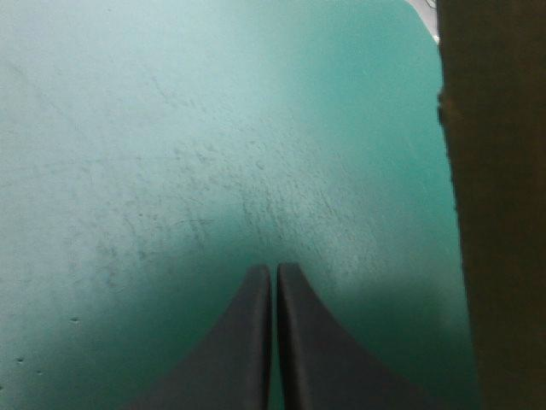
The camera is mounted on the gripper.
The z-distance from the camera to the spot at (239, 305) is 9.3 centimeters.
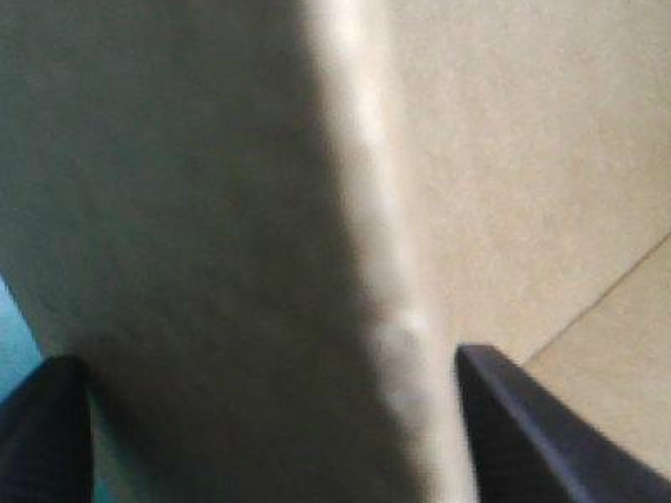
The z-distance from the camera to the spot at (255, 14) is 6.0 centimeters.
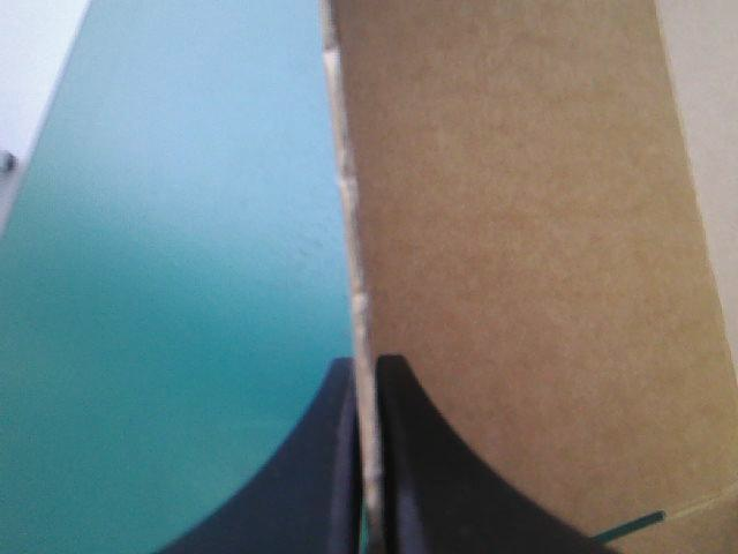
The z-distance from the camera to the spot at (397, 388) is 10.0 centimeters.
